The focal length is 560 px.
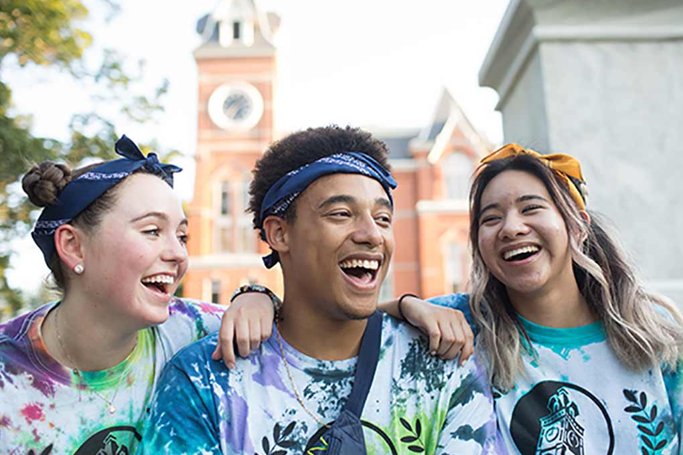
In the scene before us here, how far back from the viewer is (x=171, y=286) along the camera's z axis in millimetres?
2225

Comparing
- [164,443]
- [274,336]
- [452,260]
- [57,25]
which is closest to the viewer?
[164,443]

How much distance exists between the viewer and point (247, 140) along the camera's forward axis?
25.0m

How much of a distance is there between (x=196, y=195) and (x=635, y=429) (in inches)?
936

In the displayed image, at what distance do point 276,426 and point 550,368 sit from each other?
110 cm

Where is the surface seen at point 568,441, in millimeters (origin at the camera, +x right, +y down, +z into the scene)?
(841, 796, 2061)

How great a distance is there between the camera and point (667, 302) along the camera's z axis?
2395 millimetres

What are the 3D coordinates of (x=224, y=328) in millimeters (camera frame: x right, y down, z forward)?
(-419, 362, 2006)

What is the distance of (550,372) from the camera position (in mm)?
2190

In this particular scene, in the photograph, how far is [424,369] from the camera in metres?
2.07

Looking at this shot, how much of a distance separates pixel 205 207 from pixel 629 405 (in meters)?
23.4

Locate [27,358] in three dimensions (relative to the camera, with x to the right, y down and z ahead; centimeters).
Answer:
(-118, 49, 210)

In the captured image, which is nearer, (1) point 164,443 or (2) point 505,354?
(1) point 164,443

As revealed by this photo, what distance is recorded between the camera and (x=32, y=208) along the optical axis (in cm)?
811

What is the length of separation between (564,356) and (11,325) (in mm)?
2202

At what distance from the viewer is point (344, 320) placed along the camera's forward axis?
2122 millimetres

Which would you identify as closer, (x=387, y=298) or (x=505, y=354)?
(x=505, y=354)

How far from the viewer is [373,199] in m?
2.16

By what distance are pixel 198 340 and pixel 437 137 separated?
2569cm

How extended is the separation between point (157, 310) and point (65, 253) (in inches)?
17.2

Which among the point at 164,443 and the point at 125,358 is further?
the point at 125,358

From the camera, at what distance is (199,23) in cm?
2810

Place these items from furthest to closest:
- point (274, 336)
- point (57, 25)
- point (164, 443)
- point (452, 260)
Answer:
1. point (452, 260)
2. point (57, 25)
3. point (274, 336)
4. point (164, 443)
